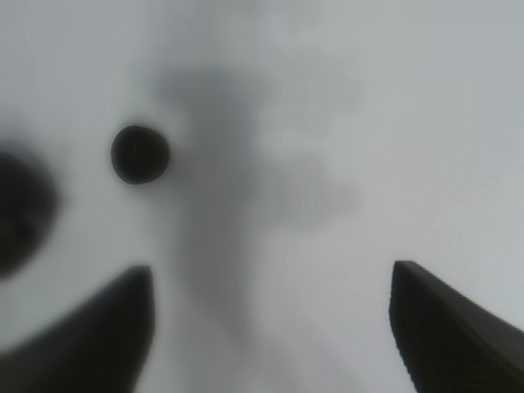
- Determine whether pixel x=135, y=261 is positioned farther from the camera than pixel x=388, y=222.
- yes
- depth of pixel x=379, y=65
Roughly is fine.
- 0.29 m
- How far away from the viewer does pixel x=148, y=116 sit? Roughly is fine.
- 0.33 m
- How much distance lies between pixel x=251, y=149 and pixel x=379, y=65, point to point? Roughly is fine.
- 0.09 m
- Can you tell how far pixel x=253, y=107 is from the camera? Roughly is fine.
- 0.31 m
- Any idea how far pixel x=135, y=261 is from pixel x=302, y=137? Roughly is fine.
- 0.14 m
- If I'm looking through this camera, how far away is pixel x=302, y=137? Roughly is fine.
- 0.30 m
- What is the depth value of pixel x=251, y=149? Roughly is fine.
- 0.31 m
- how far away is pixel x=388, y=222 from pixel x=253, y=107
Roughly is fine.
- 0.11 m
